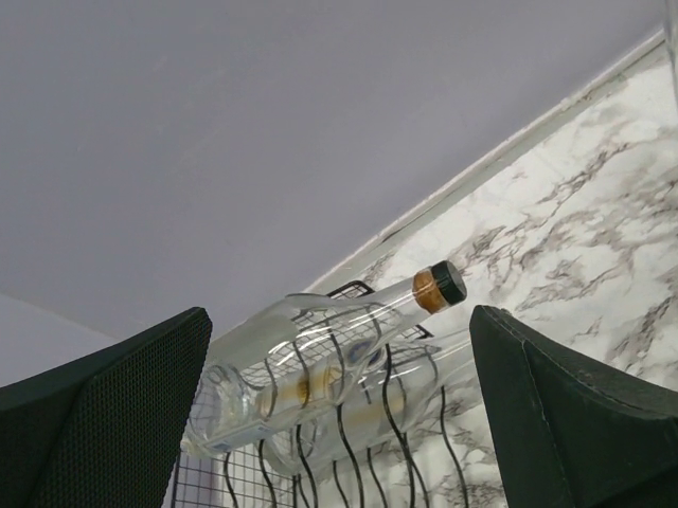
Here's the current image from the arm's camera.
Moving the wine bottle seen at (286,364) over to the black cap seen at (448,280) requires a horizontal shift in the frame to the right.
the on-screen vertical direction for getting the black cap seen at (448,280) to the wine bottle seen at (286,364) is down
